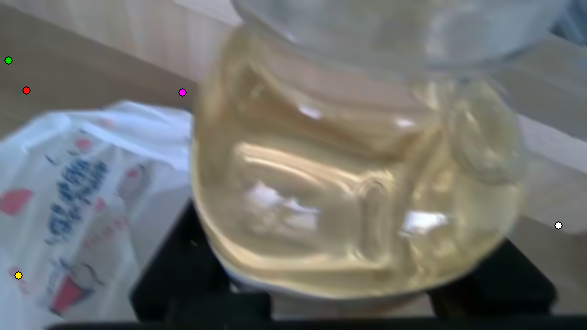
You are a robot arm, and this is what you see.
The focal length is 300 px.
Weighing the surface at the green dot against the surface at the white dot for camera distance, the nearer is the surface at the green dot.
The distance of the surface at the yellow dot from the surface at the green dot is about 36 cm.
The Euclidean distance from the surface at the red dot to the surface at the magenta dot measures 22 cm.
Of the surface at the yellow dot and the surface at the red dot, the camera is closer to the surface at the yellow dot.
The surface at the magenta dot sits 50 cm from the camera.
